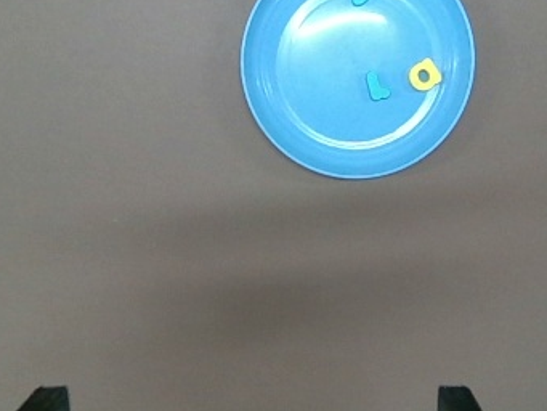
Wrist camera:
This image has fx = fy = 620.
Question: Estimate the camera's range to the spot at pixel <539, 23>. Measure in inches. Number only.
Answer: 20.7

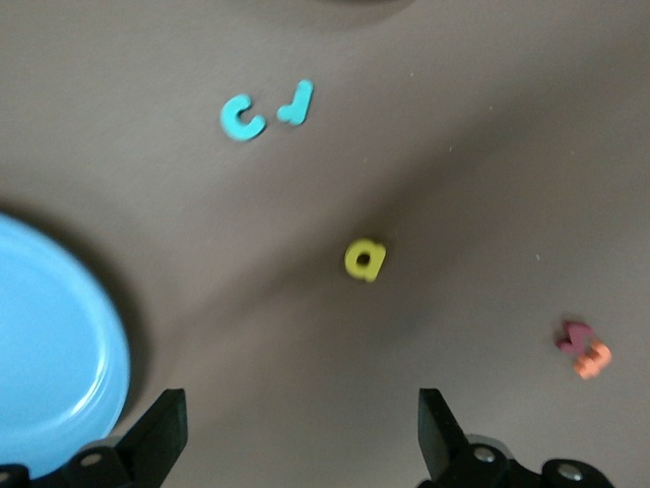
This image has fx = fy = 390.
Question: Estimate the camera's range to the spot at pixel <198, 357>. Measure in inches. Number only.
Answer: 11.1

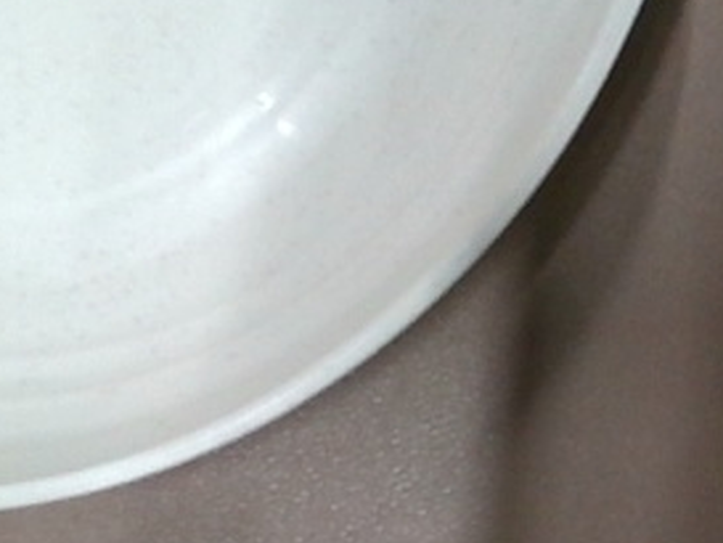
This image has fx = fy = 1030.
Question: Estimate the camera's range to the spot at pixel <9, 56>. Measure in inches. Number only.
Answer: 6.4

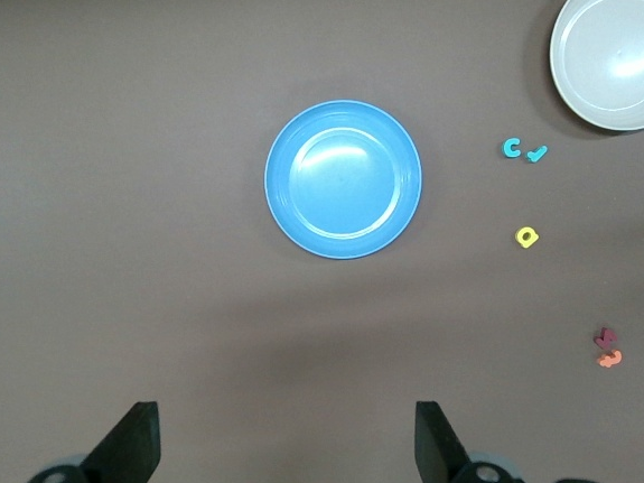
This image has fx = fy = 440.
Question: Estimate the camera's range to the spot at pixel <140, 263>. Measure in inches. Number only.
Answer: 22.8

